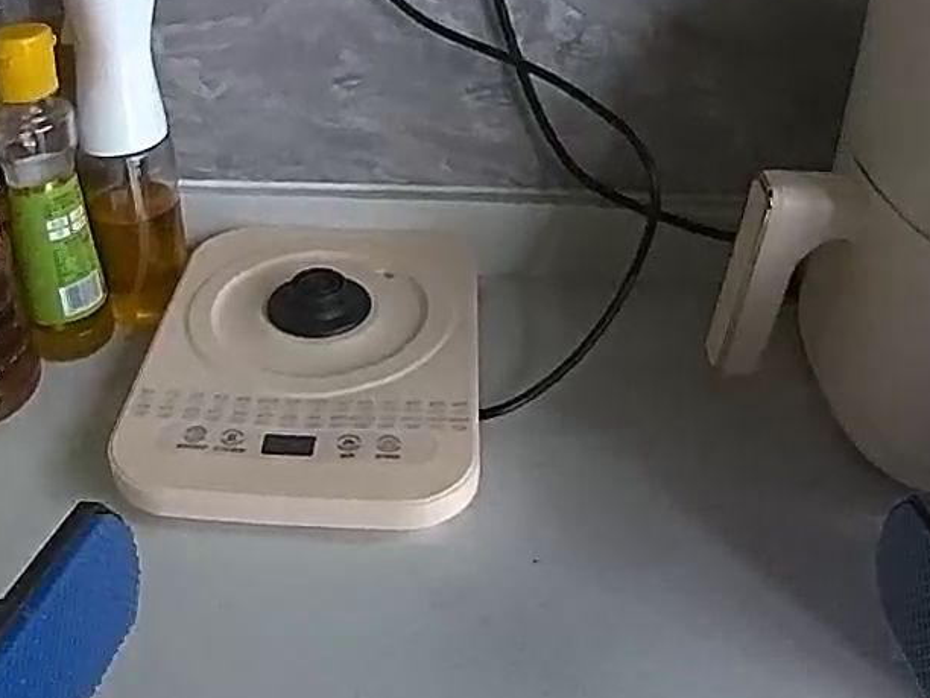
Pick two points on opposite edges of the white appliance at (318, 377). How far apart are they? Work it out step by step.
Real span ≈ 17.1 cm
Edge pixels: (140, 371), (477, 384)
Span in the image = sqrt((477 - 140)^2 + (384 - 371)^2) = 337 px
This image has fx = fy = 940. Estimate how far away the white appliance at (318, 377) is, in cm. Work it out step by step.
Depth = focal length * real span / span in the image = 940 * 17.1 / 337 = 47.7 cm
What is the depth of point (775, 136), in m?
0.57
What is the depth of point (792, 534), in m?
0.41
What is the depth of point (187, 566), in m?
0.37
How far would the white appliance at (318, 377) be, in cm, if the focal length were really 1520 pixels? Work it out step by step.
Depth = focal length * real span / span in the image = 1520 * 17.1 / 337 = 77.1 cm
